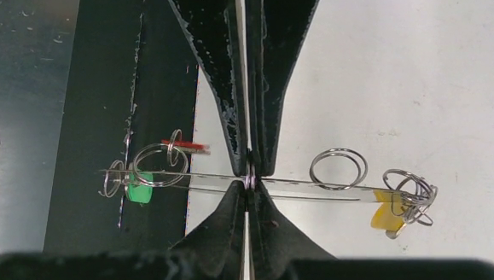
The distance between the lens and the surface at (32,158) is 0.353 m.
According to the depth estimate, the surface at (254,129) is 0.127 m from the camera.
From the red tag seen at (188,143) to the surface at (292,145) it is 0.102 m.
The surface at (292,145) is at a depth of 0.364 m.
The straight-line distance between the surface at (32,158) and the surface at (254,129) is 0.308 m.
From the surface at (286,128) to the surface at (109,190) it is 0.181 m.
